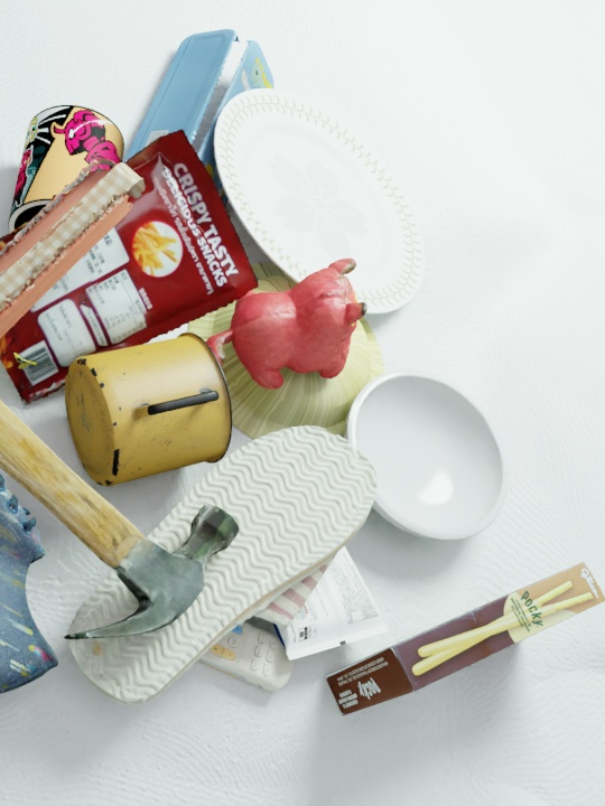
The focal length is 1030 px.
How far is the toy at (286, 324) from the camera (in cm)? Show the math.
Edges: (217, 357), (362, 303)
Actual span across the line of sight ≈ 11.8 cm
Apparent span = sqrt((362 - 217)^2 + (357 - 303)^2) = 155 px
Depth = focal length * actual span / apparent span = 1030 * 11.8 / 155 = 78.4 cm
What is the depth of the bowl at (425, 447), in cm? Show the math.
Edges: (426, 376), (426, 538)
Actual span across the line of sight ≈ 13.4 cm
Apparent span = 538 - 376 = 162 px
Depth = focal length * actual span / apparent span = 1030 * 13.4 / 162 = 85.2 cm
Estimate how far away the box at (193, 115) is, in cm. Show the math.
Edges: (195, 34), (129, 157)
Actual span across the line of sight ≈ 12.8 cm
Apparent span = sqrt((195 - 129)^2 + (157 - 34)^2) = 140 px
Depth = focal length * actual span / apparent span = 1030 * 12.8 / 140 = 94.2 cm
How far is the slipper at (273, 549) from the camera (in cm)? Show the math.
Edges: (76, 663), (355, 448)
Actual span across the line of sight ≈ 25.1 cm
Apparent span = sqrt((355 - 76)^2 + (663 - 448)^2) = 352 px
Depth = focal length * actual span / apparent span = 1030 * 25.1 / 352 = 73.4 cm
